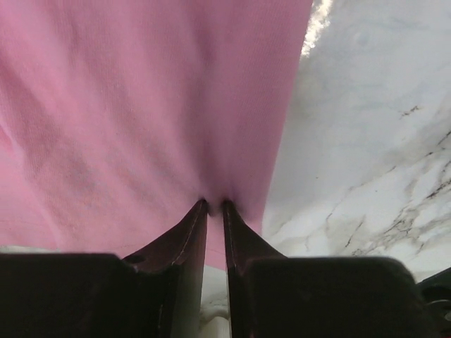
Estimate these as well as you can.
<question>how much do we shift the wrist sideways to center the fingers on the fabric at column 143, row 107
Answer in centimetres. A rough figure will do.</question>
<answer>3 cm left</answer>
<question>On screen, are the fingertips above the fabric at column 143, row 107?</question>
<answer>no</answer>
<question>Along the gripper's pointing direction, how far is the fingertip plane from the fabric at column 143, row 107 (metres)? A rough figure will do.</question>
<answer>approx. 0.01 m</answer>
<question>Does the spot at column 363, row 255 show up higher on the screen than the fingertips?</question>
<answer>no</answer>
